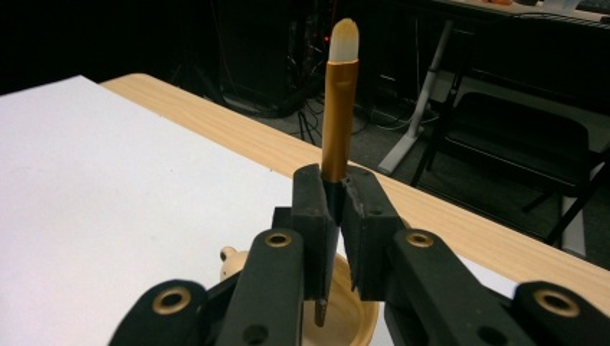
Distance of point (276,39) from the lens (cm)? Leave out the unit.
145.2
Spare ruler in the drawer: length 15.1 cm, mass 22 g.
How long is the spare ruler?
15.1 cm
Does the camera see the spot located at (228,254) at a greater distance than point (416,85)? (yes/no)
No.
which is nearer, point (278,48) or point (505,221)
point (505,221)
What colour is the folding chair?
Black
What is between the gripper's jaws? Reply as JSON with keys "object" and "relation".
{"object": "brush", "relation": "held between the gripper's jaws"}
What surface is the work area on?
A light wood table with a white sheet on it
